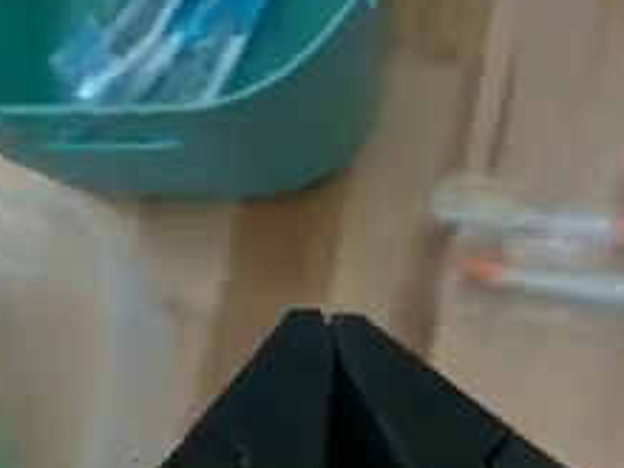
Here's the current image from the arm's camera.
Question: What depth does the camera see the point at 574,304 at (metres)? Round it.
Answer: 0.35 m.

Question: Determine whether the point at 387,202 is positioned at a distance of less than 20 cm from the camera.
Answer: No.

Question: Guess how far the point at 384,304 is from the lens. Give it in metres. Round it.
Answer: 0.36 m.

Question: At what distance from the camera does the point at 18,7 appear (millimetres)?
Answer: 402 mm.

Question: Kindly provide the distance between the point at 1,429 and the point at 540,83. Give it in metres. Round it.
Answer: 0.27 m.

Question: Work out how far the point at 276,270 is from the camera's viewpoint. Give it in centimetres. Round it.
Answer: 38 cm.

